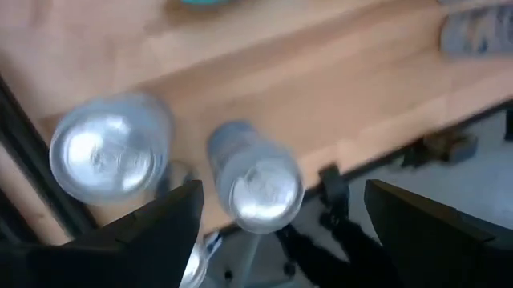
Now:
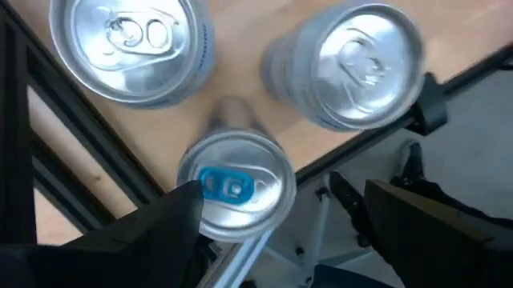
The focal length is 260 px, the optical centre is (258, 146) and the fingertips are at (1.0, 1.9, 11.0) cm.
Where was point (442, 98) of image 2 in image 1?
[341, 183]
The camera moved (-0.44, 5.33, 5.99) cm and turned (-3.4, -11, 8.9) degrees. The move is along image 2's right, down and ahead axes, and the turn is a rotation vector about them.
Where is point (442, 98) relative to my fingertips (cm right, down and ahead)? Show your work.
Same point in image 1: (341, 183)
Lens distortion: small
Without the rotation = (341, 183) rotated by (3.4, 11, -8.9) degrees = (404, 152)
Shift in y = 152 - 98 = 54 px
Pixels from centre = 152 - 146 = 6 px
Depth = (focal length * move down - pixels from centre * move ahead) / shift = (260 * 5.33 - 6 * 5.99) / 54 = (1385.8 - 35.94) / 54 = 1349.86 / 54 = 25.0 cm
Right of the camera ~ 17.9 cm
Down from the camera ~ -4.6 cm
From the fingertips = (right, down, depth) - fingertips = (17.9, -4.6, 25.0) - (1.0, 1.9, 11.0) = (16.9, -6.5, 14.0) cm
Between the fingers? no
